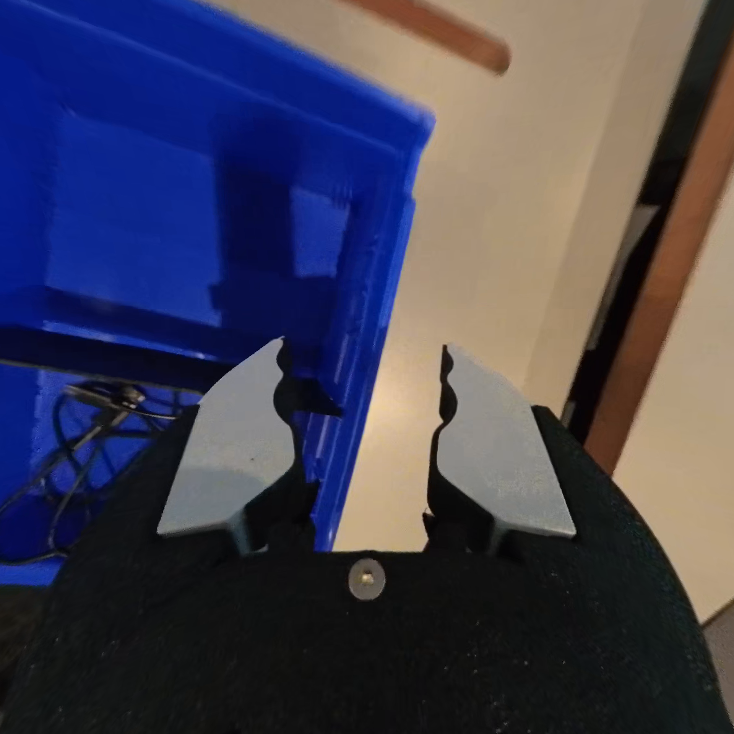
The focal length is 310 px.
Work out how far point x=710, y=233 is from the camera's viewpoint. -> 0.221 m
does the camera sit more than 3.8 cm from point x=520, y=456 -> Yes
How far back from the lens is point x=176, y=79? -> 0.143 m
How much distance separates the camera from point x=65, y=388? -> 0.194 m
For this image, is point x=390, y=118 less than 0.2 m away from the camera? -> Yes
